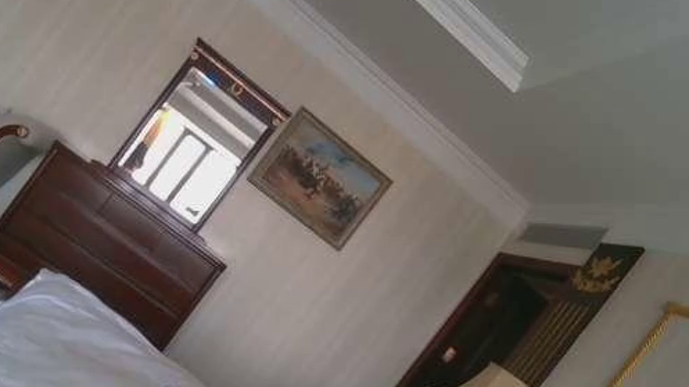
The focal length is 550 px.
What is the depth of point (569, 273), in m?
3.127
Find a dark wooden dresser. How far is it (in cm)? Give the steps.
Location: (79, 222)
Edges: (24, 189), (194, 307)
Size in pixels = √((194 − 24)² + (307 − 189)²) = 207 px
Actual size ≈ 111.2 cm
Depth = focal length × actual size / size in pixels = 550 × 111.2 / 207 = 295.5 cm
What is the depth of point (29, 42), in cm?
322.1
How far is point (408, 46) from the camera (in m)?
3.027
